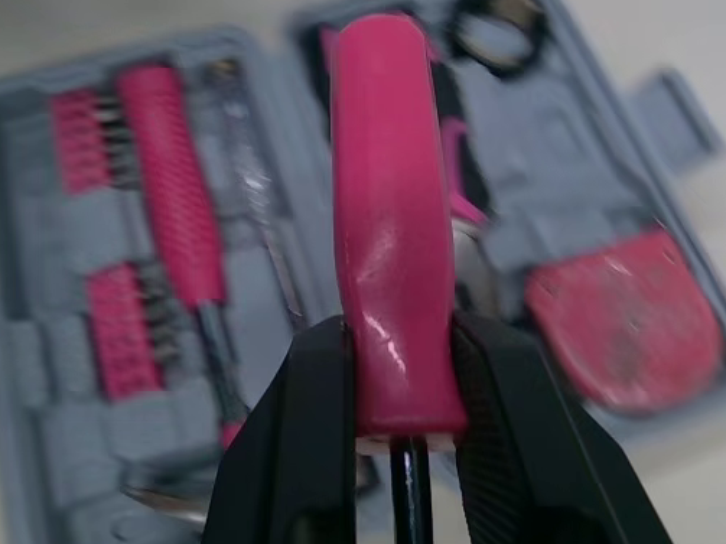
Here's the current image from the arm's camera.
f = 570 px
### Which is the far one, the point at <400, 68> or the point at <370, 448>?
The farther one is the point at <400, 68>.

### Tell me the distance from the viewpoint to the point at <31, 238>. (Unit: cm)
The point at <31, 238> sits about 20.9 centimetres away.

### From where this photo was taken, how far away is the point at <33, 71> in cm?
Its depth is about 22.6 centimetres.

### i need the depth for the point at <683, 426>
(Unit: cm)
Somewhere near 20.3 centimetres.

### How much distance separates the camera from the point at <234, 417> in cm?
Looks like 18.9 centimetres.

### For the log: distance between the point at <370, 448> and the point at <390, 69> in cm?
The distance is about 7.3 centimetres.

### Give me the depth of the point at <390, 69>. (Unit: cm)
Estimated at 11.5 centimetres.

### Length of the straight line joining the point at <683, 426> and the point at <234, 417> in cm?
It comes to 15.8 centimetres.

